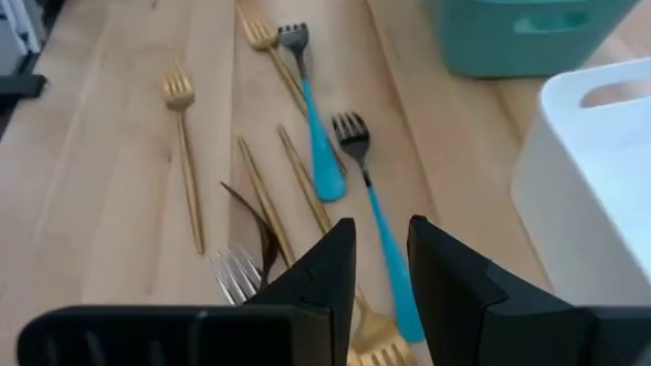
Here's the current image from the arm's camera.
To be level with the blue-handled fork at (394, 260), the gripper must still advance 0.091 meters.
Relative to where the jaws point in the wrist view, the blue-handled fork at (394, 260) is 0.074 meters down.
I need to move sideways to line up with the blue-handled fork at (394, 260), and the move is 0.015 meters right.
